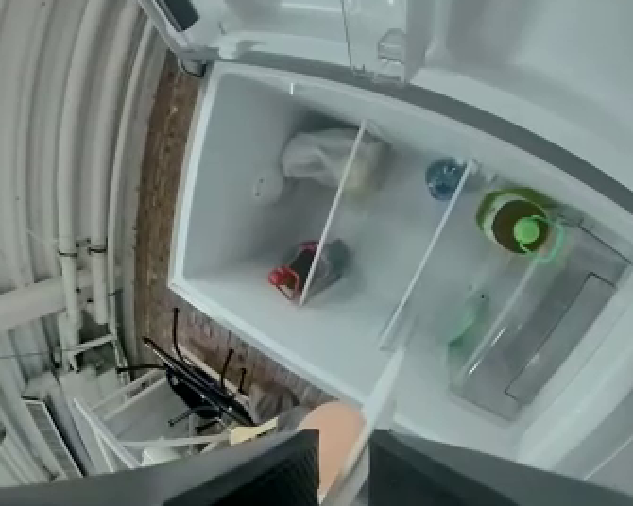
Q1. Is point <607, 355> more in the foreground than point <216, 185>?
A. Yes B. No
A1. A.

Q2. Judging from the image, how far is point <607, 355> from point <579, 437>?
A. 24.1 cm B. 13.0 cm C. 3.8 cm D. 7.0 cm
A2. B.

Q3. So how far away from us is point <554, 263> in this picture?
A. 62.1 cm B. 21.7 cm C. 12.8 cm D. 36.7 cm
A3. D.

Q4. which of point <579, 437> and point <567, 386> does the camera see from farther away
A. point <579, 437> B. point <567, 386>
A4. B.

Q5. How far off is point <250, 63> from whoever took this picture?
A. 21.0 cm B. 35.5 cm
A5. B.

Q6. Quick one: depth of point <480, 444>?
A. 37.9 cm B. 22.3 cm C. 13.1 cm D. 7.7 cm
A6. A.

